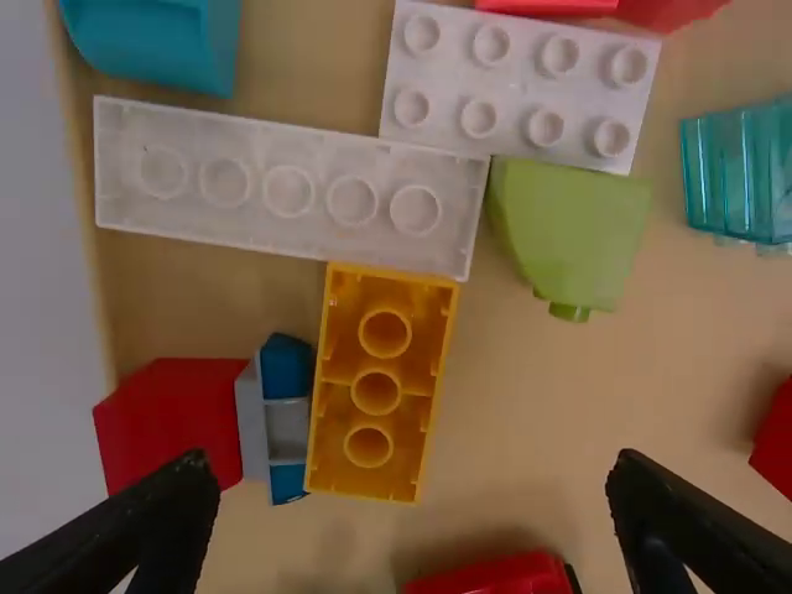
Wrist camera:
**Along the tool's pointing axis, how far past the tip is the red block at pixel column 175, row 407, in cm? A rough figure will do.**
3

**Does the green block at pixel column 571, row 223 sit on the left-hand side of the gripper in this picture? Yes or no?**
No

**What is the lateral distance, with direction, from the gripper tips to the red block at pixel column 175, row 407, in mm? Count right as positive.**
-61

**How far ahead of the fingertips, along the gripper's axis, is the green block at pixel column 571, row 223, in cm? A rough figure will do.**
3

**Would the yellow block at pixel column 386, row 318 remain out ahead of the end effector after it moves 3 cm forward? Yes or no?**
Yes

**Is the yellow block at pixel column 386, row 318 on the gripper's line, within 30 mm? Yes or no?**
Yes

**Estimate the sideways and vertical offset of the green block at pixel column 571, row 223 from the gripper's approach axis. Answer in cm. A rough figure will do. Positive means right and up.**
(3, 4)

